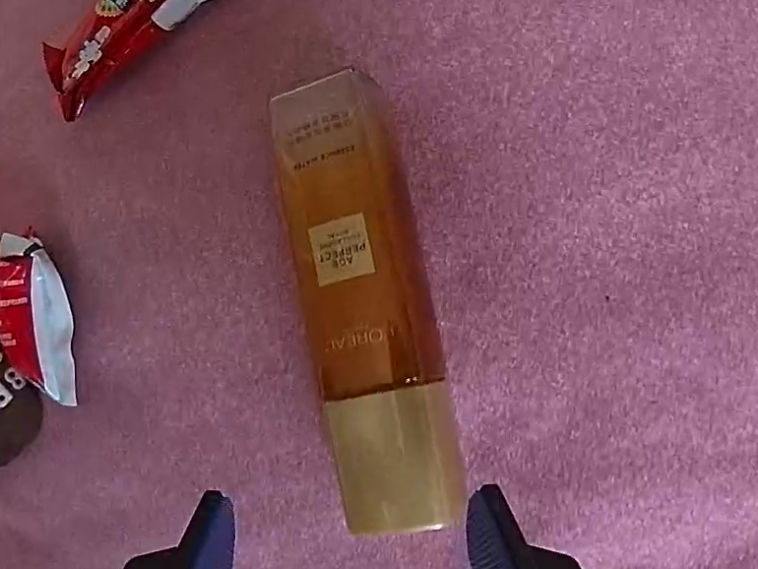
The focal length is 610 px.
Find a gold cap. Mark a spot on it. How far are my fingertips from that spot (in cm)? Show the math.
Where the fingertips would meet: at (353, 517), depth ≈ 12.9 cm
Gold cap: at (397, 443), depth ≈ 14.2 cm
Forward = object depth − fingertip depth = 14.2 − 12.9 = 1.3 cm
Right of the fingertips ≈ 1.1 cm
Down from the fingertips ≈ -1.5 cm
Distance = √(forward² + right² + down²) = √(1.3² + 1.1² + (-1.5)²) = 2.3 cm
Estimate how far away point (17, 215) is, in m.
0.247
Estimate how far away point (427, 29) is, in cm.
16.3
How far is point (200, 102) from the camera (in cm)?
19.9
